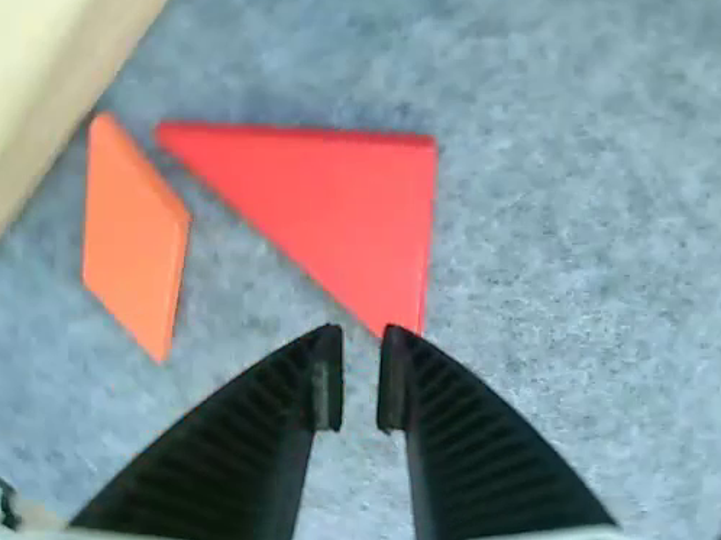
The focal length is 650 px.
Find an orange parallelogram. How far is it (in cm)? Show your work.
Position in the image: (132, 230)
Opposite edges: (84, 234), (187, 239)
Apparent span = √((187 − 84)² + (239 − 234)²) = 103 px
Real span ≈ 2.8 cm
Depth = focal length × real span / apparent span = 650 × 2.8 / 103 = 17.7 cm
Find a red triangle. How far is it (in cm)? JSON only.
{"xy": [327, 209], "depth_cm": 16.7}
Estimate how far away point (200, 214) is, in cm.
17.9
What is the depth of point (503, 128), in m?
0.162
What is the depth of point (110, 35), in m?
0.155
